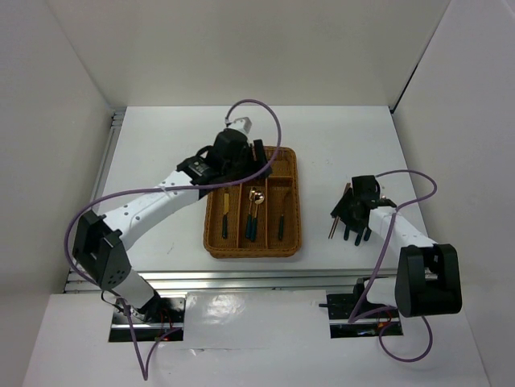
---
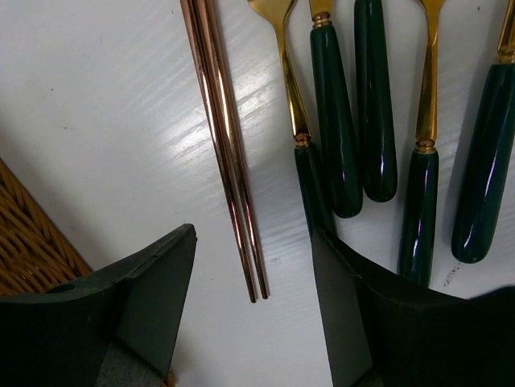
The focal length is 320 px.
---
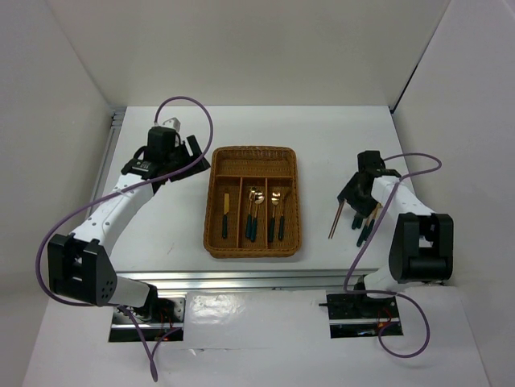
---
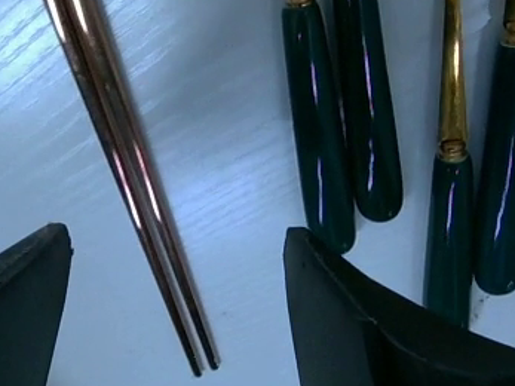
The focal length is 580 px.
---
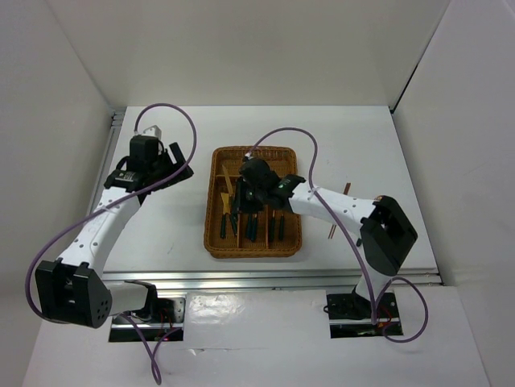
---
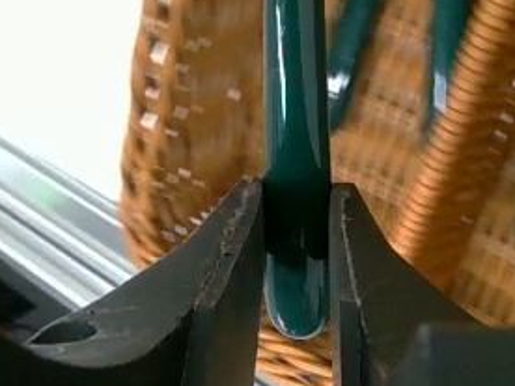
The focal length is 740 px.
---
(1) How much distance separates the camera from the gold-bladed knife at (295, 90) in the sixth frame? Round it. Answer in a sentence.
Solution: The depth is 5 inches.
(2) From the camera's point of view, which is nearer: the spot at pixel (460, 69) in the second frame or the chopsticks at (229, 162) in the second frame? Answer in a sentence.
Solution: The nearer one is the spot at pixel (460, 69) in the second frame.
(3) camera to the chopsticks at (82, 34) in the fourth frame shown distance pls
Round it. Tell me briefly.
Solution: Roughly 6 inches from the viewpoint.
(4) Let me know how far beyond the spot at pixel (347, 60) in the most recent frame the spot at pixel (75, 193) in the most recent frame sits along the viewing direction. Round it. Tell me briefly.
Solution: Around 5 inches deeper.
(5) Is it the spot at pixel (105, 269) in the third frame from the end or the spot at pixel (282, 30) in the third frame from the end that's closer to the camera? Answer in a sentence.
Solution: That would be the spot at pixel (282, 30) in the third frame from the end.
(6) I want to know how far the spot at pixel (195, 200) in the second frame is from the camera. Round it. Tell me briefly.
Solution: 7 inches.
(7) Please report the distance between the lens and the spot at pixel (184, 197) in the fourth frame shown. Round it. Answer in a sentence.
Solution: The spot at pixel (184, 197) in the fourth frame shown sits about 8 inches away.
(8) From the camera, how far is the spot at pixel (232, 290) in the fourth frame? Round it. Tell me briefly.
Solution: Close to 8 inches.
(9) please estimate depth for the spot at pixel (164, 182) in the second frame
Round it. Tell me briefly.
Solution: Looks like 7 inches.
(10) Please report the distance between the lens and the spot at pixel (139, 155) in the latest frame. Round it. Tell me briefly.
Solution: 10 inches or so.
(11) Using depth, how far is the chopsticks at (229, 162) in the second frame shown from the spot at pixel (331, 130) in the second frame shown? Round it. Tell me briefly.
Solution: Approximately 2 inches.
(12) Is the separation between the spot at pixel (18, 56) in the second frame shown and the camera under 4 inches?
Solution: no
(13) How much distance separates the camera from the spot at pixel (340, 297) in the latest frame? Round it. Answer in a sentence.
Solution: The spot at pixel (340, 297) in the latest frame sits about 4 inches away.
